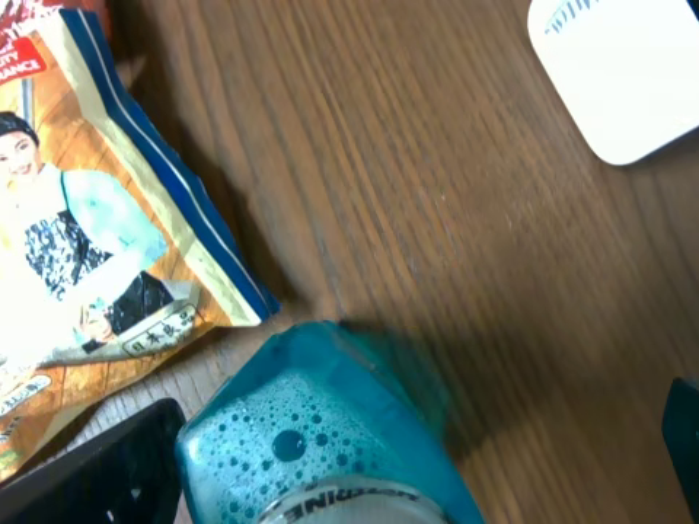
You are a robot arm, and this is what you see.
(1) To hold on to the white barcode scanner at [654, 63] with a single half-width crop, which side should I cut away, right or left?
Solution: left
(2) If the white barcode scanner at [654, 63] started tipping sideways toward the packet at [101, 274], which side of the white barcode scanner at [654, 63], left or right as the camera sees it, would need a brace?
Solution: left
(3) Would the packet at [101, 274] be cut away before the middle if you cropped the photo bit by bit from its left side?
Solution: yes
